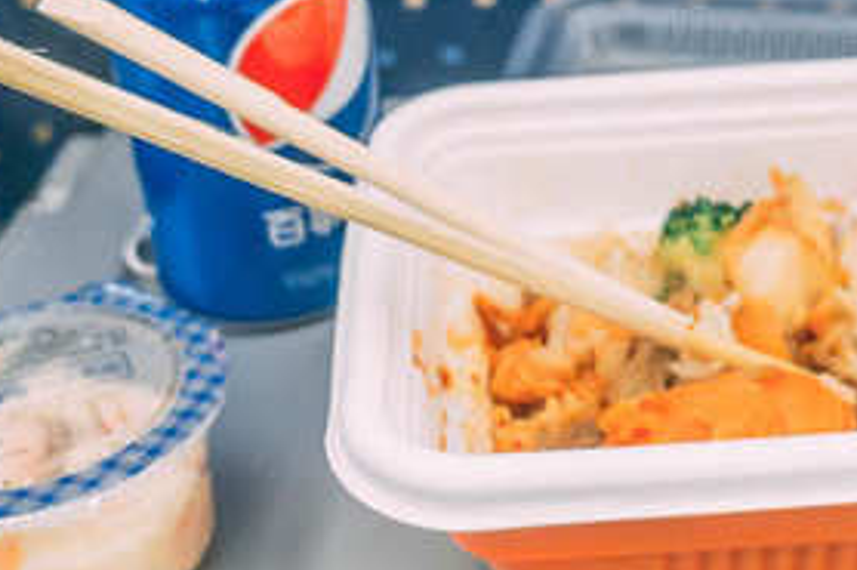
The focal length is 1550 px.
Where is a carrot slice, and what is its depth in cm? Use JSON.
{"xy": [729, 411], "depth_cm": 29.6}
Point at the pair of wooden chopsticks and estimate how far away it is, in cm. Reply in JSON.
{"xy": [300, 180], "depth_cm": 28.5}
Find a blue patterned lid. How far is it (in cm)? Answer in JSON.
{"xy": [32, 408], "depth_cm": 31.7}
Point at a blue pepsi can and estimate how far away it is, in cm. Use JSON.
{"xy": [257, 20], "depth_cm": 34.5}
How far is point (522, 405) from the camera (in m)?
0.339
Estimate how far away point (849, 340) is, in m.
0.335
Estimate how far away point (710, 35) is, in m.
0.462
